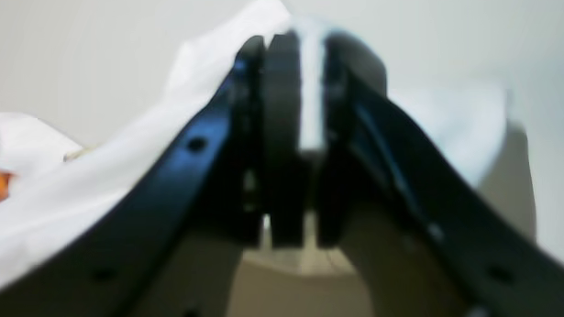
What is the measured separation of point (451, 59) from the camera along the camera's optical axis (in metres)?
0.330

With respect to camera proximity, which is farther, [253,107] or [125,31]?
[125,31]

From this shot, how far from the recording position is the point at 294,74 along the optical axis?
97 millimetres

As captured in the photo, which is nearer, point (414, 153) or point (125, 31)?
point (414, 153)

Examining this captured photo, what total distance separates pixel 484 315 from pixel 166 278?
3.7cm

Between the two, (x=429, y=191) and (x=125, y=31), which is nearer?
(x=429, y=191)

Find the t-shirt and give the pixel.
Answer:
(20, 206)

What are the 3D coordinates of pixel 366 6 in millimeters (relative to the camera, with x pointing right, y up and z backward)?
(67, 120, -382)

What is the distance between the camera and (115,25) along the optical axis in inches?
20.44

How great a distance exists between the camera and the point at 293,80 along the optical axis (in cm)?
9.7

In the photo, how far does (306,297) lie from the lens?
12.27 inches

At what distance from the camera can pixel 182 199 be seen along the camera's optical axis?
0.241 ft

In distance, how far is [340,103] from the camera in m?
0.095

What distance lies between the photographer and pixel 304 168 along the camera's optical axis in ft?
0.314

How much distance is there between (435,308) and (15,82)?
584mm

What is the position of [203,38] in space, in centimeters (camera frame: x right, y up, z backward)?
(-6.9, 10.7, -44.7)

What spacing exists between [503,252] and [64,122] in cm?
48.1
